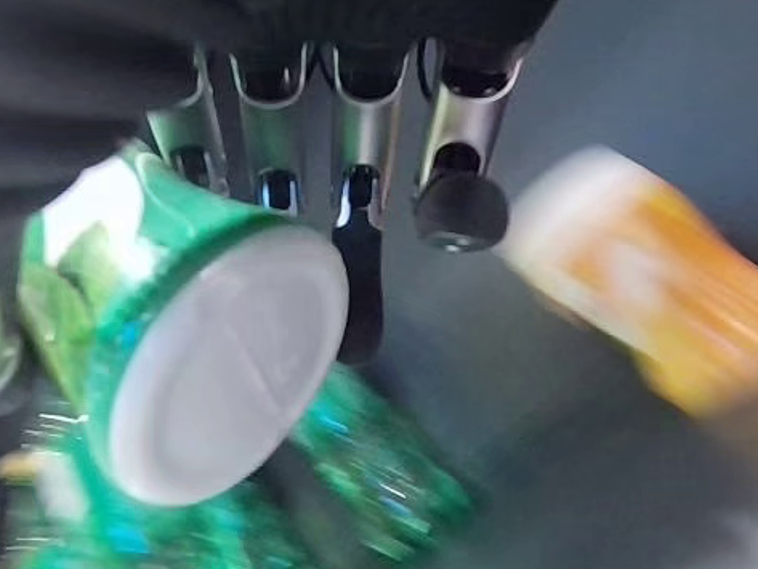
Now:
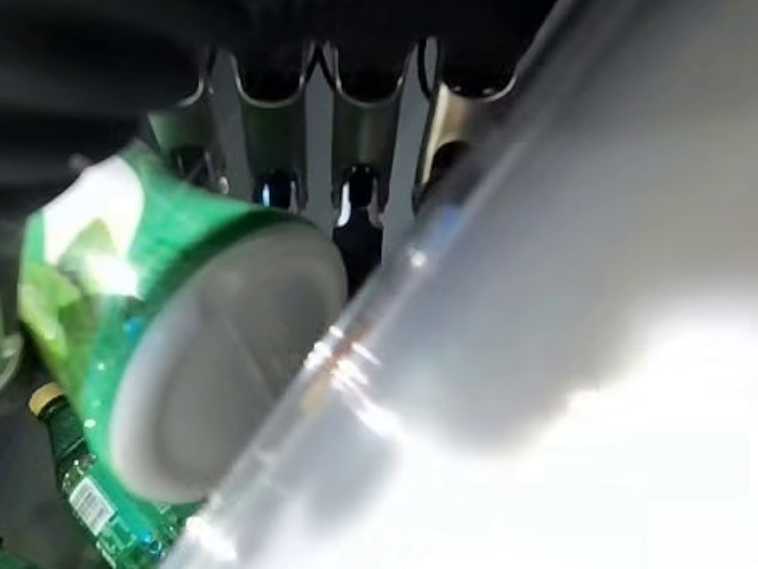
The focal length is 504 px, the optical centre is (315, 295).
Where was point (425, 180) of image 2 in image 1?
on the gripper
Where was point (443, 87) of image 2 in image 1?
on the gripper
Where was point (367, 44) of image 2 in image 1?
on the gripper
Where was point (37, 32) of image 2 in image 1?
on the gripper
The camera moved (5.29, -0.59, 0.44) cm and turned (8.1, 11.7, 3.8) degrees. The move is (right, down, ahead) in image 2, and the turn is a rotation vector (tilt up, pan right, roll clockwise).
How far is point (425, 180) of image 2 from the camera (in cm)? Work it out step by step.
Same point in image 1: it moves with the camera, so can't triangulate
Estimated depth ≈ 10.1 cm
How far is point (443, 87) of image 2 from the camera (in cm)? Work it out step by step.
Same point in image 1: it moves with the camera, so can't triangulate
Estimated depth ≈ 9.3 cm
